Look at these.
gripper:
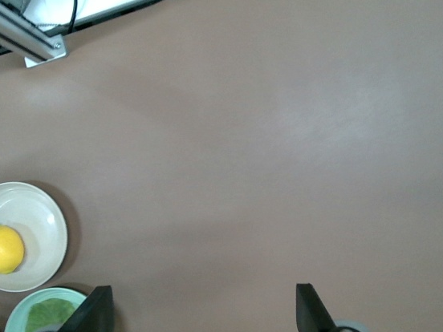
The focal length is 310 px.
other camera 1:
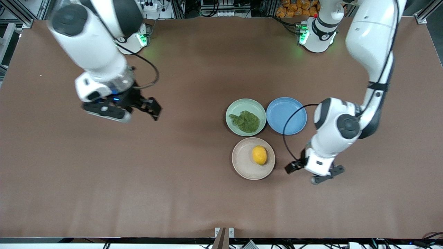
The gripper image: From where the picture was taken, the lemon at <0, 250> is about 52.6 cm away.
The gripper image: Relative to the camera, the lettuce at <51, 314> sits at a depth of 53.7 cm.
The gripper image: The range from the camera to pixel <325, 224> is 52.1 cm.
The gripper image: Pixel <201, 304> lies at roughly 53.7 cm from the camera.
